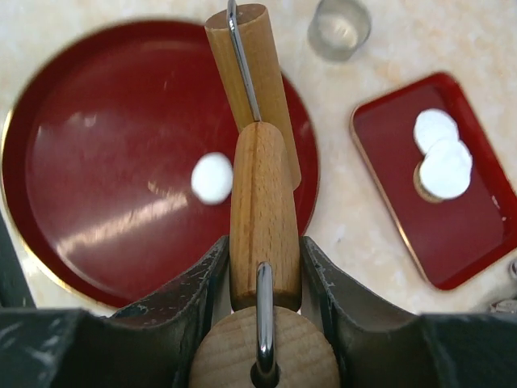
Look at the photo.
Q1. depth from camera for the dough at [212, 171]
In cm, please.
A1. 34.6 cm.

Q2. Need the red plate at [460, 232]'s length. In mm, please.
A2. 239 mm.

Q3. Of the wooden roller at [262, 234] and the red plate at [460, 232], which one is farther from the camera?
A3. The red plate.

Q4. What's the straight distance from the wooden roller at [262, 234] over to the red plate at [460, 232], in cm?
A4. 38.9 cm.

